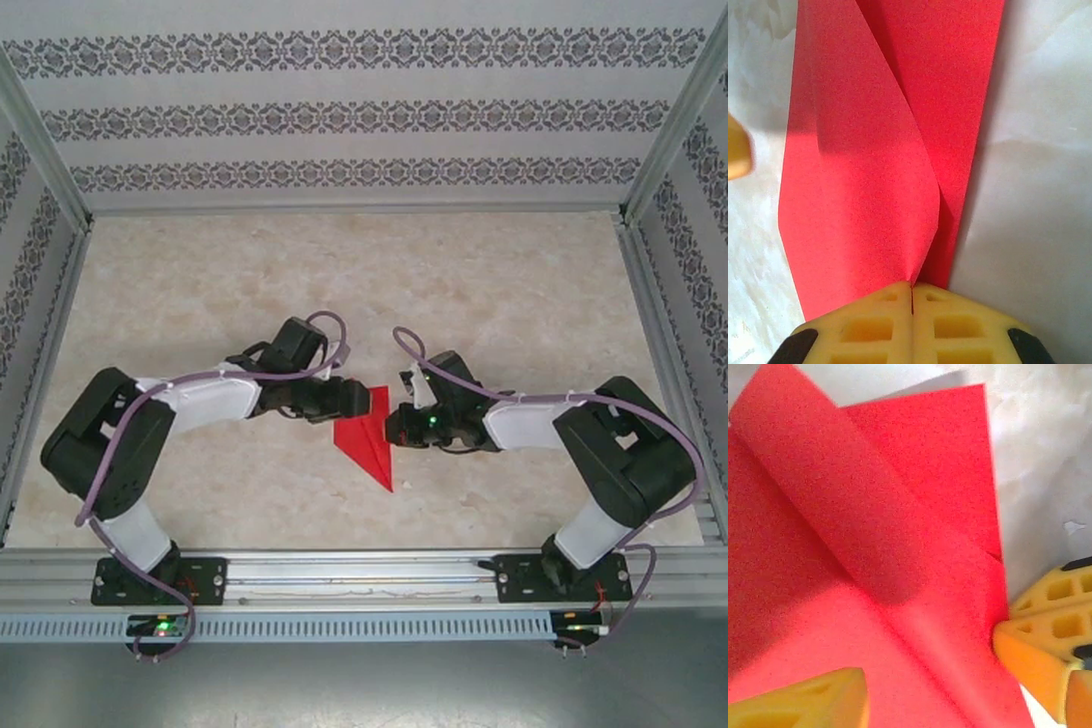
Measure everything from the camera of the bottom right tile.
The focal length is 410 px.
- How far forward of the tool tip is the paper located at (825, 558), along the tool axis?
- 2.7 centimetres
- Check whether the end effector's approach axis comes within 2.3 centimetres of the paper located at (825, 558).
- nope
